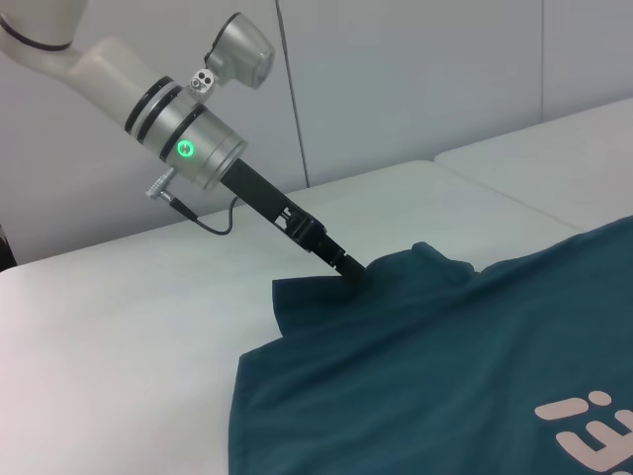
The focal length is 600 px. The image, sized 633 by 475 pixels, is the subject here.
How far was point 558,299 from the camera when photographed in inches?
18.97

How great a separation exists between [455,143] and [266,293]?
1.556 feet

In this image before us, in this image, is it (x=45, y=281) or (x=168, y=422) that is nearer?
(x=168, y=422)

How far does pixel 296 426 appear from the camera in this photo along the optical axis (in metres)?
0.397

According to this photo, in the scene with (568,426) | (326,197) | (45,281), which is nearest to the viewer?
(568,426)

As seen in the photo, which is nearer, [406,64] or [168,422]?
[168,422]

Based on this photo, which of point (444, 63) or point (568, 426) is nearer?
point (568, 426)

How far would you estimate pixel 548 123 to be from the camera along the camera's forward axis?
91.1 cm

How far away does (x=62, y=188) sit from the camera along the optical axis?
2.489 feet

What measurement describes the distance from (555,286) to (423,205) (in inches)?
9.21

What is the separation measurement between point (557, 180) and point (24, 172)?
2.095ft

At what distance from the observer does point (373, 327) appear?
1.586ft

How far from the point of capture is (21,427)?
44.6cm

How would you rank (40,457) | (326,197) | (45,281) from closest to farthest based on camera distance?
(40,457)
(45,281)
(326,197)

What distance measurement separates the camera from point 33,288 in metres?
0.672

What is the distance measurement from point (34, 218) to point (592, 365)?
25.95 inches

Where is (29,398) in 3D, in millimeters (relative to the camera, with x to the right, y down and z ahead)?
(-231, 125, 478)

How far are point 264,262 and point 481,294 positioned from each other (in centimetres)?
23.7

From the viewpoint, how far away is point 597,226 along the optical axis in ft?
1.944

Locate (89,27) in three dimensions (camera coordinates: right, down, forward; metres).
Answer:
(-0.267, -0.245, 0.695)

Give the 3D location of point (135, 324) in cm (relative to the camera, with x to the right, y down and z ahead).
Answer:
(-17.2, 7.8, 55.9)

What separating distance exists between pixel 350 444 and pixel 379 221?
0.348 metres

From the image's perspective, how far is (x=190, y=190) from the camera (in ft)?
2.666
